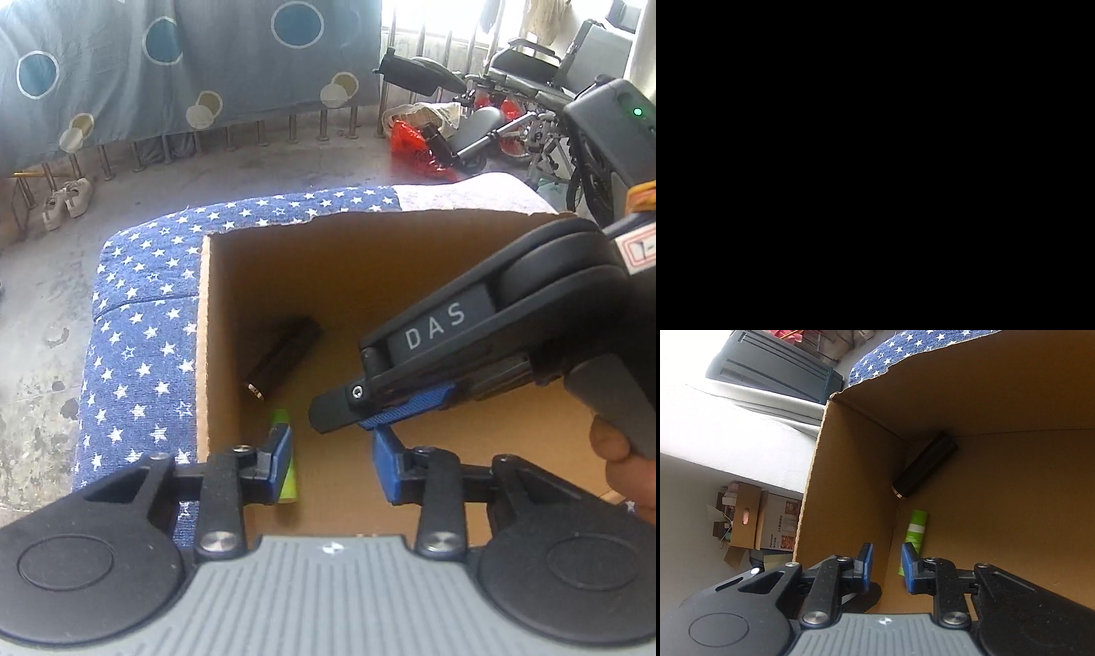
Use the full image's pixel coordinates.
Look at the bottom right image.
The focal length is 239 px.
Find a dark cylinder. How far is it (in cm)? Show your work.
Location: (925, 465)
Endpoints: (894, 494), (952, 436)
Size in pixels = sqrt((952 - 894)^2 + (494 - 436)^2) = 82 px
Physical size ≈ 8.9 cm
Depth = focal length * physical size / size in pixels = 239 * 8.9 / 82 = 25.9 cm
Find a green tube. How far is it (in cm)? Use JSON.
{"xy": [916, 532], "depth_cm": 23.9}
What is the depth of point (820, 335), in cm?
168.1
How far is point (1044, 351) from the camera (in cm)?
10.3
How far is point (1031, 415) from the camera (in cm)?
17.0
